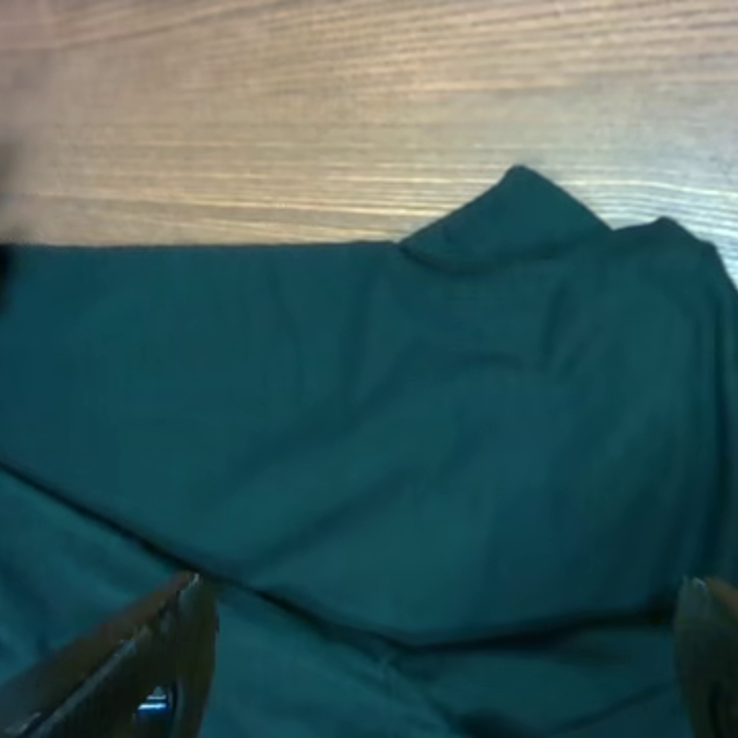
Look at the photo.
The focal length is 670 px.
Input: does the black cloth at 445,431 fall within 48 centimetres of gripper tips
Output: Yes.
